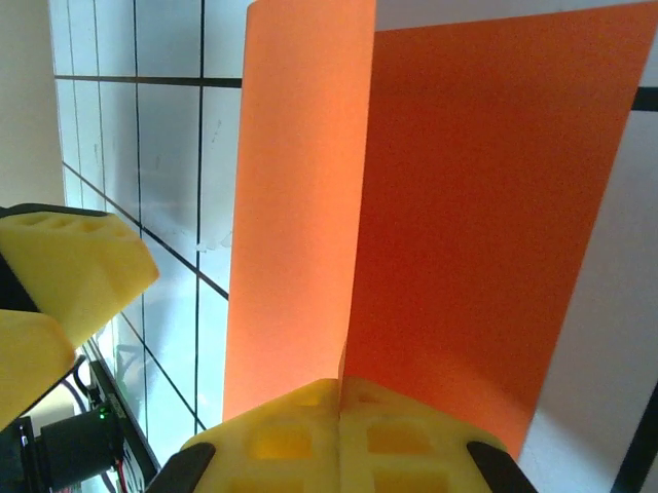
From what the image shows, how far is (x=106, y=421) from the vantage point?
0.40 metres

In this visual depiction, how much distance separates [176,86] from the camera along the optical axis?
0.721ft

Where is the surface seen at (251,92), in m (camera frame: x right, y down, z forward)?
(-0.029, -0.060, 0.154)

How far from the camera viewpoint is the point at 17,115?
1.725 ft

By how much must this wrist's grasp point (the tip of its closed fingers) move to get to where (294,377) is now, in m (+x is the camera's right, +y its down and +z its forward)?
(-0.015, 0.015, 0.064)

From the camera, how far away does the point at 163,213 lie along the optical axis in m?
0.26

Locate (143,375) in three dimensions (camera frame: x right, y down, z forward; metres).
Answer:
(-0.158, 0.106, 0.344)

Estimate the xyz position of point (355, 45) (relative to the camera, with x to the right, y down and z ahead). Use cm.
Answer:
(0.8, -5.9, 11.6)

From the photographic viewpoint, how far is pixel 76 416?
0.40 metres

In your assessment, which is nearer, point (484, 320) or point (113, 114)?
point (484, 320)

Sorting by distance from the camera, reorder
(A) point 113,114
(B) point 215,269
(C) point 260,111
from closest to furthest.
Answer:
(C) point 260,111
(B) point 215,269
(A) point 113,114

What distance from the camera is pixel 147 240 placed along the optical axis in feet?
0.95

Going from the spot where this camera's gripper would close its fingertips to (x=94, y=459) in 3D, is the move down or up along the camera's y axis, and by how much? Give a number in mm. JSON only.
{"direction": "down", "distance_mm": 163}

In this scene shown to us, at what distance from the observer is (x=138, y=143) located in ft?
0.92

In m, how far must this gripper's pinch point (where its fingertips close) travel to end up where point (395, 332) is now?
0.03

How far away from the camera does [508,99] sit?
3.46 inches

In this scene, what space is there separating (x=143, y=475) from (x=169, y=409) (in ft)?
0.33

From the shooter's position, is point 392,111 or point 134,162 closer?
point 392,111

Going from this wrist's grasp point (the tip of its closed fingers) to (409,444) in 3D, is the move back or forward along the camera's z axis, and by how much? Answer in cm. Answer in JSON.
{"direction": "back", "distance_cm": 2.2}

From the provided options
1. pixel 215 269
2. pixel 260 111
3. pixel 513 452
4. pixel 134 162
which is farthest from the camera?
pixel 134 162

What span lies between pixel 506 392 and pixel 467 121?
0.215 ft

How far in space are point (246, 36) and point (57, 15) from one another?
1.345 feet

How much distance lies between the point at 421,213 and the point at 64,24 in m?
0.48

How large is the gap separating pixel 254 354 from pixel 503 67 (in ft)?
0.47

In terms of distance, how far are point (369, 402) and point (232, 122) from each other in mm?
140

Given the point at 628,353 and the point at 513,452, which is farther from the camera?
the point at 513,452

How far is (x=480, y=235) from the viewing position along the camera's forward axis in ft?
0.32
